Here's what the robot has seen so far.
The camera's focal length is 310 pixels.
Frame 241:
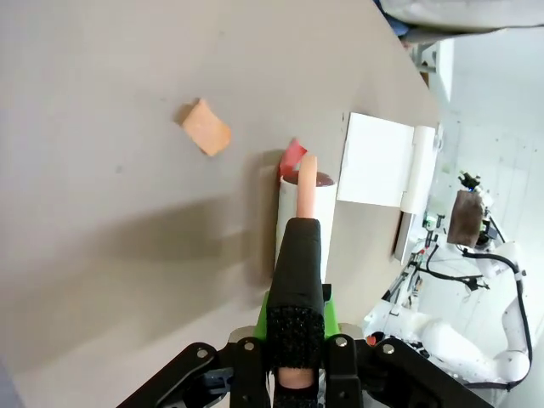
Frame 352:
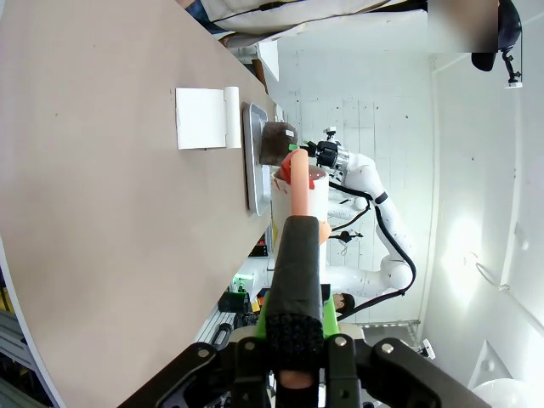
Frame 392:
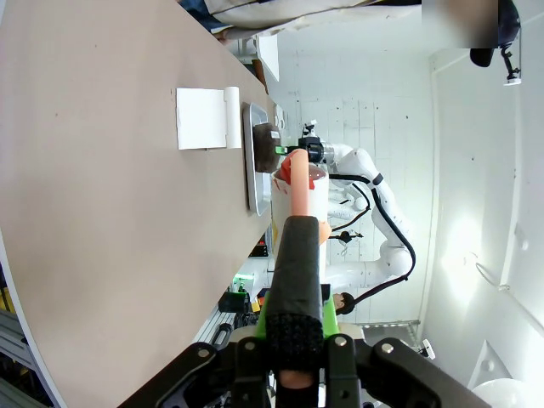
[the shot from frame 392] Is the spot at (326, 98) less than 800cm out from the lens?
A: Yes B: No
A: Yes
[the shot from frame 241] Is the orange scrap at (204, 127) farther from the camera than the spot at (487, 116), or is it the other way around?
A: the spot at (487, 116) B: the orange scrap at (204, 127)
A: the spot at (487, 116)
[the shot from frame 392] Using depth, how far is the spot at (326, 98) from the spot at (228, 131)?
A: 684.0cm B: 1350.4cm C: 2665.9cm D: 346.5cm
D: 346.5cm
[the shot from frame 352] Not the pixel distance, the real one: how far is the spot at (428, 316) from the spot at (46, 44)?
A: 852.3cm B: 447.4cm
B: 447.4cm
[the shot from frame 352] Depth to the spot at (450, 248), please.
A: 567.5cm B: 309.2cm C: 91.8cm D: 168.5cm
B: 309.2cm
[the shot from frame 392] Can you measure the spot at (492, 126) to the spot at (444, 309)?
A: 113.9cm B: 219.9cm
B: 219.9cm
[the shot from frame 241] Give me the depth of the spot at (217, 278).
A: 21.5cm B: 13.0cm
A: 21.5cm
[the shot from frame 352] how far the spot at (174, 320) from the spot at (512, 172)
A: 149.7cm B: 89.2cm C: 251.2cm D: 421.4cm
C: 251.2cm
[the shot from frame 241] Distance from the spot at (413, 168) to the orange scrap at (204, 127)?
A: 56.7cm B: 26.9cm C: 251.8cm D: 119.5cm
B: 26.9cm
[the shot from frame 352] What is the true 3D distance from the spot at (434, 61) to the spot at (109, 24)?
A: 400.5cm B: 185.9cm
A: 400.5cm
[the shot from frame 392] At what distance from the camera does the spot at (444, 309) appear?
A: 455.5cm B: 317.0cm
B: 317.0cm
